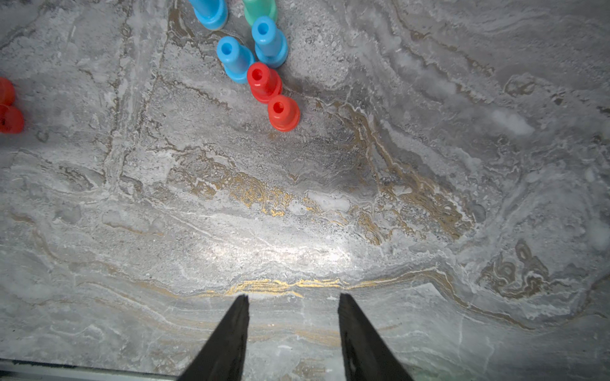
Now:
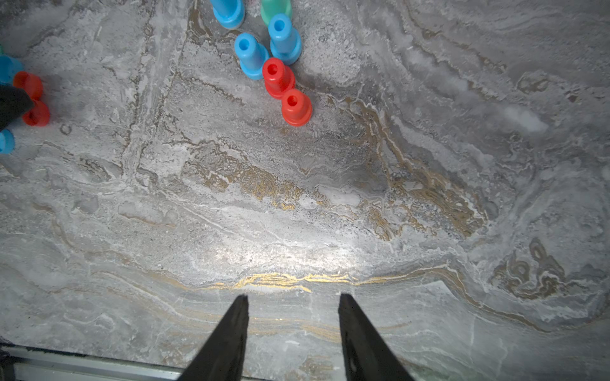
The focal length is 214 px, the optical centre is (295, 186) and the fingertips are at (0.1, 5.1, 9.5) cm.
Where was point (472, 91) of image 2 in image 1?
[461, 94]
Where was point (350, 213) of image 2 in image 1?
[340, 218]
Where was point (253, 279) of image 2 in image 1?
[244, 286]
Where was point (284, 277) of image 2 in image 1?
[276, 284]
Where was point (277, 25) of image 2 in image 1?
[260, 28]
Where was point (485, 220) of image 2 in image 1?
[473, 222]
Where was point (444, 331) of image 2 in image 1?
[434, 332]
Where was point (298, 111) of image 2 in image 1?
[284, 117]
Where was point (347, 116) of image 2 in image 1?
[336, 120]
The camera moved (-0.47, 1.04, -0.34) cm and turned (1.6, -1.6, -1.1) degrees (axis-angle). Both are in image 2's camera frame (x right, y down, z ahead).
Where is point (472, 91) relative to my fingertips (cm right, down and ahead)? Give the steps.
In image 1: (461, 94)
Lens distortion: small
Corrected for the turn = (461, 94) rotated by (-1.6, 1.6, 1.1) degrees = (471, 102)
Shift in y = 102 − 91 = 11 px
Pixels from centre = 102 − 186 = -84 px
Depth = (focal length × move down − pixels from centre × move ahead) ÷ shift = (214 × 1.04 − (-84) × (-0.34)) ÷ 11 = (222.56 − 28.56) ÷ 11 = 194 ÷ 11 = 17.6 cm
Right of the camera ≈ 14.6 cm
Down from the camera ≈ -7.3 cm
From the fingertips = (right, down, depth) − fingertips = (14.6, -7.3, 17.6) − (0.1, 5.1, 9.5) = (14.5, -12.4, 8.1) cm
If I closed now, would that point be between the fingertips? no
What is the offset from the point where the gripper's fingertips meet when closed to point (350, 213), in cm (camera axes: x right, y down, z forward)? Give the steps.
In image 1: (340, 218)
Lens distortion: small
Corrected for the turn = (340, 218) rotated by (-1.6, 1.6, 1.1) degrees = (346, 225)
Shift in y = 225 − 213 = 12 px
Pixels from centre = 225 − 186 = 39 px
Depth = (focal length × move down − pixels from centre × move ahead) ÷ shift = (214 × 1.04 − 39 × (-0.34)) ÷ 12 = (222.56 − (-13.26)) ÷ 12 = 235.82 ÷ 12 = 19.7 cm
Right of the camera ≈ 5.0 cm
Down from the camera ≈ 2.3 cm
From the fingertips = (right, down, depth) − fingertips = (5.0, 2.3, 19.7) − (0.1, 5.1, 9.5) = (4.9, -2.8, 10.2) cm
If I closed now, would that point be between the fingertips? no
